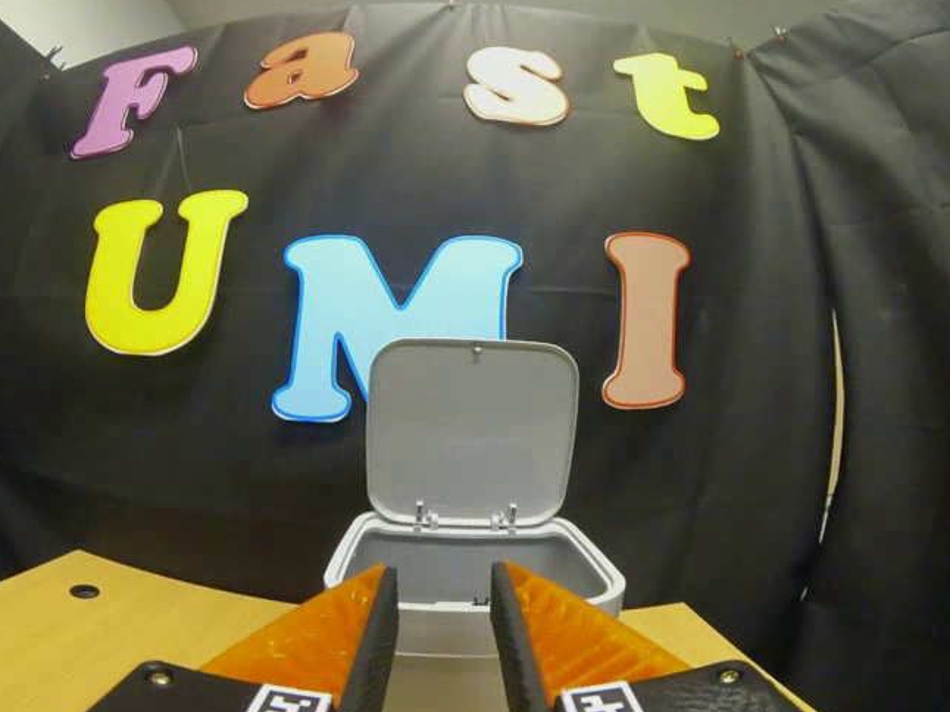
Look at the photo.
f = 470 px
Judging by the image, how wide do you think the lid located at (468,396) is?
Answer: 7.5 inches.
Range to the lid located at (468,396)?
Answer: 16.2 inches.
